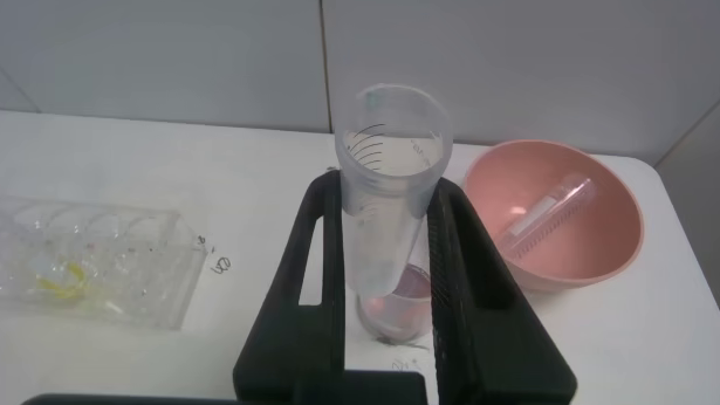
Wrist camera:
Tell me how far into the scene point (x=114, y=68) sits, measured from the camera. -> Approximately 43.5 cm
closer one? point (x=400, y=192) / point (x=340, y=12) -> Point (x=400, y=192)
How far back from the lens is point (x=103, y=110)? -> Approximately 49.0 cm
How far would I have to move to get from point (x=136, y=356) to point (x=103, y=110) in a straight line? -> Approximately 33.6 cm
